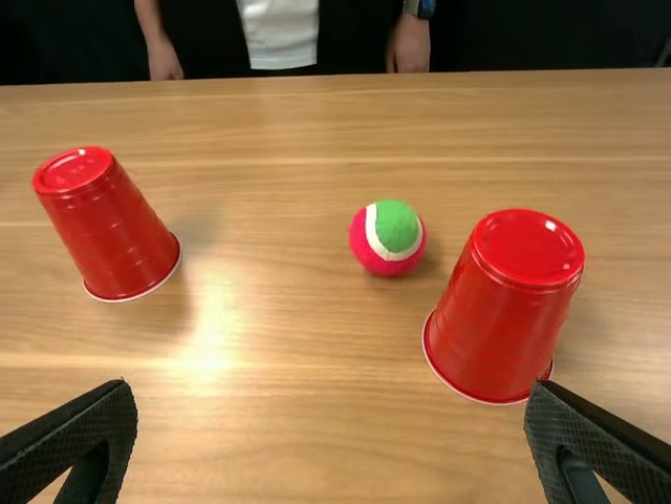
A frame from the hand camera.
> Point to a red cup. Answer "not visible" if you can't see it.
(503, 305)
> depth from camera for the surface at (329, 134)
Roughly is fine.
Approx. 54 cm
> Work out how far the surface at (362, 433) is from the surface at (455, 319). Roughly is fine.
Approx. 10 cm
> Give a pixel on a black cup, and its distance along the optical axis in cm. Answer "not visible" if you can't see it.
not visible
